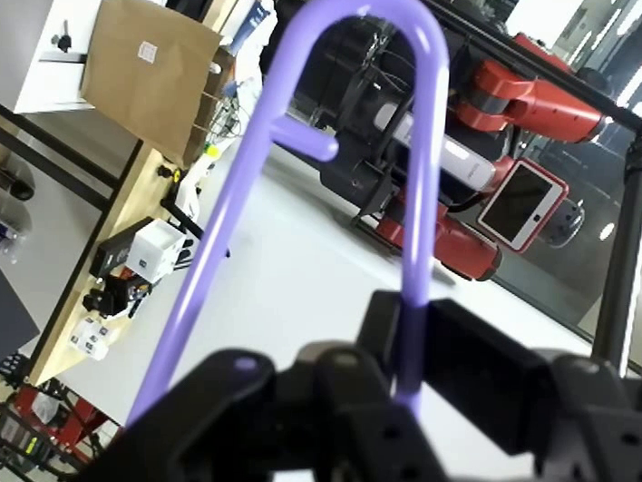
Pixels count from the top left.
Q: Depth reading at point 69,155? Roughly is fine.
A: 2.0m
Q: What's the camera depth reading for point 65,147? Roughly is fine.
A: 2.0m
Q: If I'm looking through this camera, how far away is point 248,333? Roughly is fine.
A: 2.3m
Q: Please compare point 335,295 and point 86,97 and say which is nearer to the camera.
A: Point 86,97
